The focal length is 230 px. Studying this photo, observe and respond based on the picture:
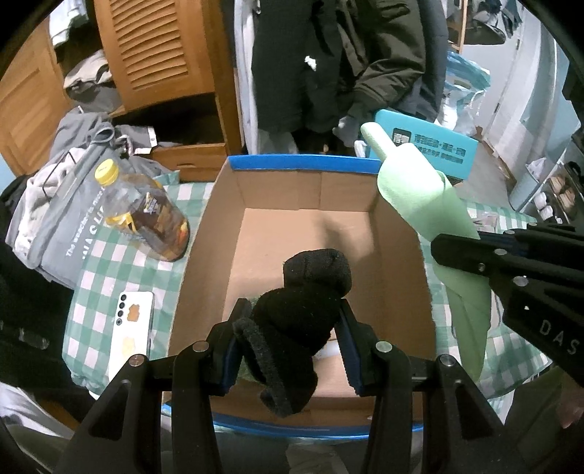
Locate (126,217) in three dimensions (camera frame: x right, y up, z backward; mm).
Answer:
(-195, 34, -212)

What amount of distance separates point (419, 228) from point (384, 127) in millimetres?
448

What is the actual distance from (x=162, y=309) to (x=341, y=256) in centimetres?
29.7

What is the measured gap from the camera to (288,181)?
31.1 cm

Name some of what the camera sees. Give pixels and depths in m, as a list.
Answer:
- white phone [131, 328]: 0.262 m
- rolled black sock [299, 314]: 0.090 m
- open cardboard box [314, 204]: 0.351 m
- yellow cap [107, 173]: 0.175 m

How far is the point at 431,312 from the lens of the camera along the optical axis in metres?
0.16

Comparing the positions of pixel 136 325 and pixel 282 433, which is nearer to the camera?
pixel 282 433

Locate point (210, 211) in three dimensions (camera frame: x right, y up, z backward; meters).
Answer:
(-0.093, 0.040, -0.246)

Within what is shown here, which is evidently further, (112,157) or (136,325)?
(112,157)

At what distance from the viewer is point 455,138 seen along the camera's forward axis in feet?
1.40

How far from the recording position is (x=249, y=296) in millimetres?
296

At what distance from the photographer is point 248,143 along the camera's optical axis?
2.152ft

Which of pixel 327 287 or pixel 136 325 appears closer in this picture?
pixel 327 287

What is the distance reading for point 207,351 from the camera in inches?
2.83

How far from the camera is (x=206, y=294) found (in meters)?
0.24

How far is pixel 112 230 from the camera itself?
13.88 inches

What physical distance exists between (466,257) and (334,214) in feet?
0.90

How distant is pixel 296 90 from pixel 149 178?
40.9 centimetres
